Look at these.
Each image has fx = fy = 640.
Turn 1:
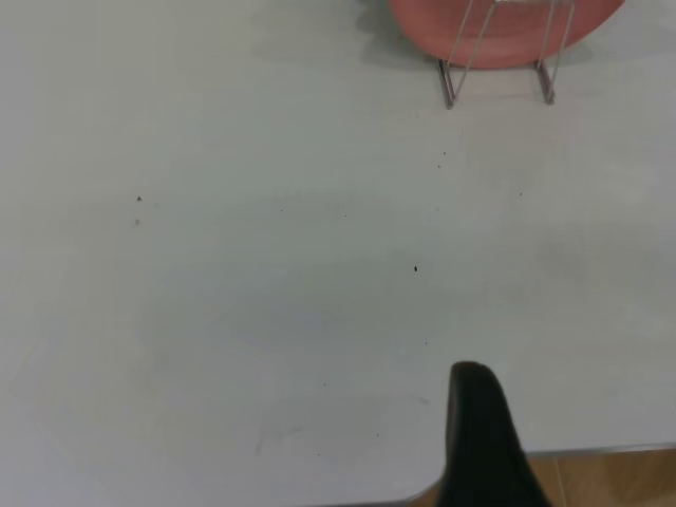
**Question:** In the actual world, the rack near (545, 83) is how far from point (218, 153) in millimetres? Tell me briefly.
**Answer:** Estimated: 277 millimetres.

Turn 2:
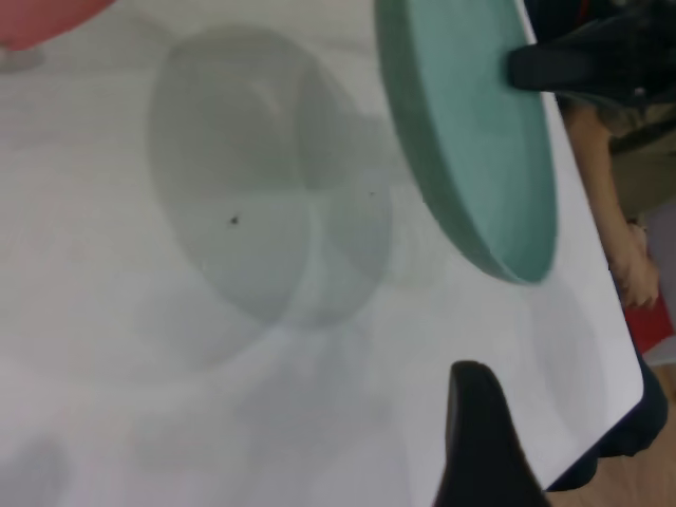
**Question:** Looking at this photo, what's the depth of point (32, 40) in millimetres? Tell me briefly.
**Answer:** 277 millimetres or so.

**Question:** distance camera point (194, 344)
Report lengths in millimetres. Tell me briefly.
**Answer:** 341 millimetres, roughly.

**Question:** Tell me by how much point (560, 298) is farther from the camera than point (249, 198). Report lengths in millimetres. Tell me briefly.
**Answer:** About 238 millimetres further away.

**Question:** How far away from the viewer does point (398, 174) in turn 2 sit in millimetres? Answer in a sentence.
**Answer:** I'd say 499 millimetres.

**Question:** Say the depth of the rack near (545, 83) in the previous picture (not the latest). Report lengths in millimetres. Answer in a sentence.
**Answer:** It's about 545 millimetres away.

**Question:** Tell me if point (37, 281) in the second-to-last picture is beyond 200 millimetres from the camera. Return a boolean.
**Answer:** true

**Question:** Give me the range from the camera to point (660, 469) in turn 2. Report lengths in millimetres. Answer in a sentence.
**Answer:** It's about 2099 millimetres away.

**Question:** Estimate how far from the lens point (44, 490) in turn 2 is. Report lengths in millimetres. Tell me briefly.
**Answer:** Estimated at 276 millimetres.

